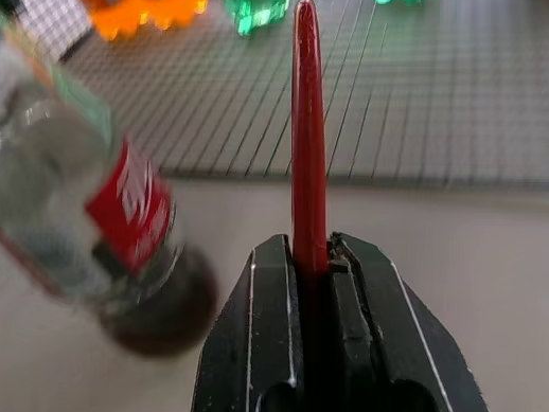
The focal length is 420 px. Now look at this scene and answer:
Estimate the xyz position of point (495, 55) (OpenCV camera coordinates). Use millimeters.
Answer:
(154, -105, 294)

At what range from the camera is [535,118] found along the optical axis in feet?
0.812

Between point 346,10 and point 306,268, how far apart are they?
362 mm

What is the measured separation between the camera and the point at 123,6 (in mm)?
395

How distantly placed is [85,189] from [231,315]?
84 mm

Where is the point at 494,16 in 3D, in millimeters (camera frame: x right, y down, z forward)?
(169, -146, 323)

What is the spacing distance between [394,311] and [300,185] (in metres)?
0.028

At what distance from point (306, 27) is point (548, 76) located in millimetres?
247

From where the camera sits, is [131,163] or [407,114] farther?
[407,114]

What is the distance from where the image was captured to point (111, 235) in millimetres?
139

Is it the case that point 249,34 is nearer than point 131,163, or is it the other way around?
point 131,163

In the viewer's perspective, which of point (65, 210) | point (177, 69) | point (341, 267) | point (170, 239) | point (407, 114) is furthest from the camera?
point (177, 69)

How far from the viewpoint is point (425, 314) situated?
65 mm

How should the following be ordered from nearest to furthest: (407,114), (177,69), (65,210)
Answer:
(65,210), (407,114), (177,69)

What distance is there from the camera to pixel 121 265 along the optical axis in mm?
147

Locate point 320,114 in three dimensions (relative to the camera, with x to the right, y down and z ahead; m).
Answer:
(0.009, -0.019, 0.086)

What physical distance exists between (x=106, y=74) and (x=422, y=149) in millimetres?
304

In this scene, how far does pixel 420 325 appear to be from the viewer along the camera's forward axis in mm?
62

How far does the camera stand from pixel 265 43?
1.224 feet

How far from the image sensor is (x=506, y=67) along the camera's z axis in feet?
0.931

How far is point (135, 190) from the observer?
14.4 centimetres

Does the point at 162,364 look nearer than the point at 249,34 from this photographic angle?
Yes

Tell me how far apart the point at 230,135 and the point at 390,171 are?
0.117m
